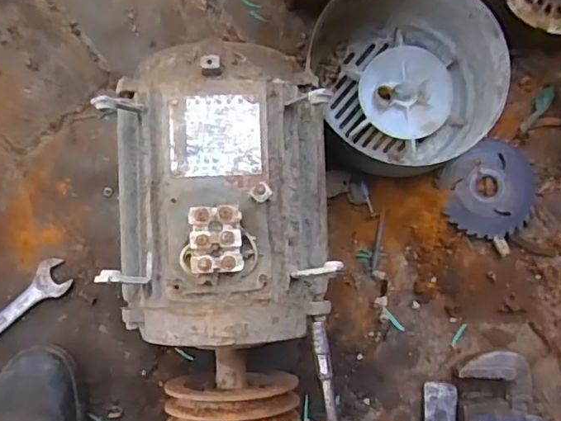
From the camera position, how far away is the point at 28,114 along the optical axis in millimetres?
551

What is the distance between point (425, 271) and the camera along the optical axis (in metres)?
0.53

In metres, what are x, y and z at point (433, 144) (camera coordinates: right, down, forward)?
(0.154, -0.067, 0.549)

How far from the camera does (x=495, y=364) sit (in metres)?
0.50

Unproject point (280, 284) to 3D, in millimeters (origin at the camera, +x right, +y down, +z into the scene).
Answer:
(0, 52, 370)

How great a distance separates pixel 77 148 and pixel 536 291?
18.97 inches

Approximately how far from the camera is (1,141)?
545 mm

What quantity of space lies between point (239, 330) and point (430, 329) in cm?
24.7

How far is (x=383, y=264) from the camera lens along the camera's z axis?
534 millimetres

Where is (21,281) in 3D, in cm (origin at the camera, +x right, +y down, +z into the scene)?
(-25.8, 7.1, 52.4)

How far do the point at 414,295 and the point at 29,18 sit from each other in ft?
1.60

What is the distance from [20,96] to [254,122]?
0.31m

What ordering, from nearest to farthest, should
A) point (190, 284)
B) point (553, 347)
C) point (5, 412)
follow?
point (190, 284)
point (5, 412)
point (553, 347)

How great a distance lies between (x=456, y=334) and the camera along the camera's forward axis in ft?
1.73

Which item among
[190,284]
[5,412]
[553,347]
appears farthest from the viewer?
[553,347]

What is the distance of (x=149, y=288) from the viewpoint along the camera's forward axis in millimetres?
376

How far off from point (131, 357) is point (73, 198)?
170 millimetres

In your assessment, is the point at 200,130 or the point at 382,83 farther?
the point at 382,83

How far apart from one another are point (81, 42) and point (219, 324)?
361mm

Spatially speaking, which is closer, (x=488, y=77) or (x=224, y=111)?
(x=224, y=111)

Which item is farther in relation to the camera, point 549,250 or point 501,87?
point 549,250

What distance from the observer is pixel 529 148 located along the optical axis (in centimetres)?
55.0

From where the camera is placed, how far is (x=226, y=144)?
0.37 m
